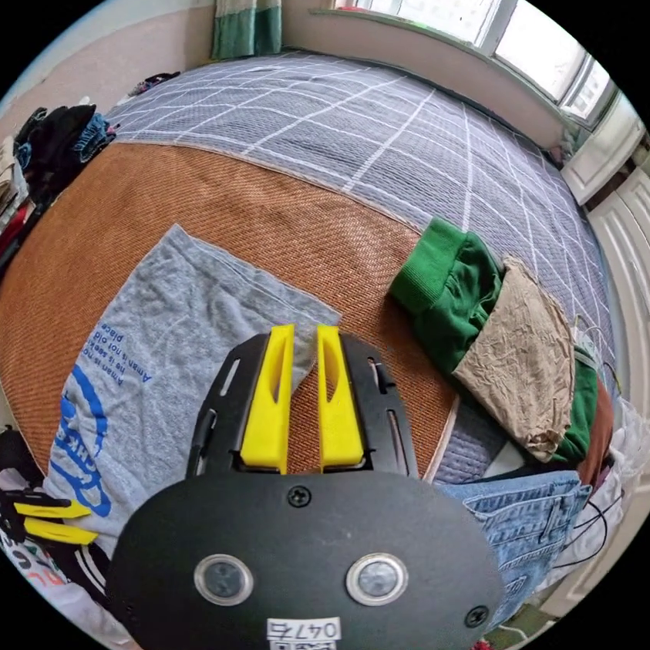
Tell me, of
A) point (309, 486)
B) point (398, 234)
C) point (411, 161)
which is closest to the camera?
point (309, 486)

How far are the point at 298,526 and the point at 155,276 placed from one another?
1.029 feet

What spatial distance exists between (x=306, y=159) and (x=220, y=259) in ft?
0.838

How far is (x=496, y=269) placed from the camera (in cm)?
25.8

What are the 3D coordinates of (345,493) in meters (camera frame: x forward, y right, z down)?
(0.045, 0.006, 0.042)

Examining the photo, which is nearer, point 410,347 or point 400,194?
point 410,347

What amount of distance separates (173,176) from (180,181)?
0.106 feet

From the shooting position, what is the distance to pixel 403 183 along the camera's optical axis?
345 millimetres

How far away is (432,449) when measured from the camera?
216mm

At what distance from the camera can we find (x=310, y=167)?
0.327 m

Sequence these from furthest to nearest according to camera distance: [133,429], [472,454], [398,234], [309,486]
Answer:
[398,234], [472,454], [133,429], [309,486]

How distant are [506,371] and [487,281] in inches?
4.92

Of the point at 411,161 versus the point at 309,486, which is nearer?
the point at 309,486

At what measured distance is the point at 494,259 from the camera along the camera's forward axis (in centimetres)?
25.7

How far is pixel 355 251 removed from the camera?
277 millimetres

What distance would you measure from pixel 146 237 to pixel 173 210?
0.199 feet

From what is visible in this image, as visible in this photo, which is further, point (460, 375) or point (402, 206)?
point (402, 206)

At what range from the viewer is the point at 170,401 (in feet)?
0.638

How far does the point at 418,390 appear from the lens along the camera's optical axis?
0.234 m

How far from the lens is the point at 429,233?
23.4 centimetres

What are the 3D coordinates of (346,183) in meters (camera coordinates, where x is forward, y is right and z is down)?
(0.323, 0.038, -0.237)

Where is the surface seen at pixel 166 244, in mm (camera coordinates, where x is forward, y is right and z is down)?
(247, -225, -118)

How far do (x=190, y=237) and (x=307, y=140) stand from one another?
0.319 meters
